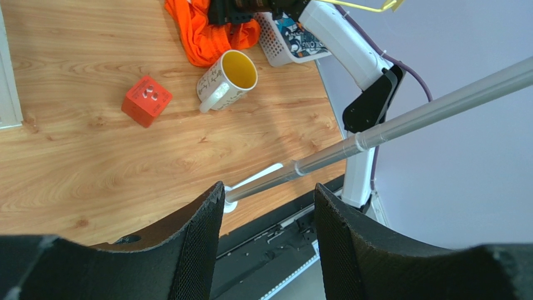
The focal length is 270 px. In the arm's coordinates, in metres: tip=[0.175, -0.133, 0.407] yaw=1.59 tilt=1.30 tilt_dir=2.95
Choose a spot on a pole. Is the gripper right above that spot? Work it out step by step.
Pole: pixel (509, 79)
Spot straight below the gripper: (122, 228)
Offset right in the picture ≈ 0.157 m
Offset up in the picture ≈ 0.089 m
Picture right, in the arm's axes = (cos(yaw), sin(yaw)) = (cos(1.59), sin(1.59)) = (-0.019, 1.000)
Picture up, in the arm's axes = (-sin(yaw), cos(yaw)) = (-1.000, -0.019)
Move = offset right · picture right + offset up · picture up = 0.157 · (-0.019, 1.000) + 0.089 · (-1.000, -0.019) = (-0.092, 0.155) m
Target = tip + move = (0.175, -0.133) + (-0.092, 0.155) = (0.083, 0.022) m
Distance to move = √((-0.092)² + 0.155²) = 0.180 m
Lined up (within 0.02 m)? 0.180 ≥ 0.02, so no
